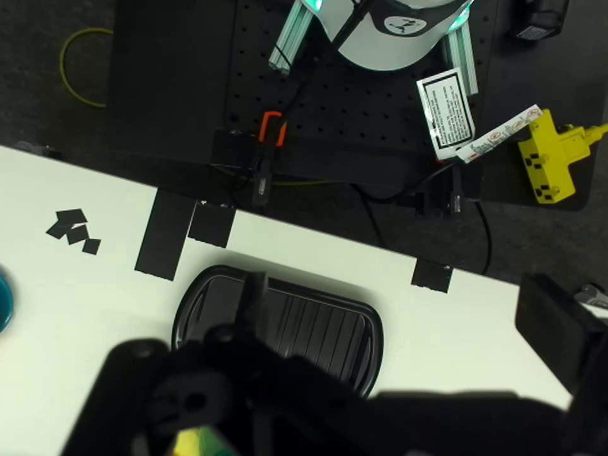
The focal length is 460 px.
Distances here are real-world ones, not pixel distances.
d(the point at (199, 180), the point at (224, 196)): 0.09 m.
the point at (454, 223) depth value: 1.47 m.
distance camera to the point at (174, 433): 0.11 m.
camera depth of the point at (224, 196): 1.40 m.
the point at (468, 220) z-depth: 1.47 m.
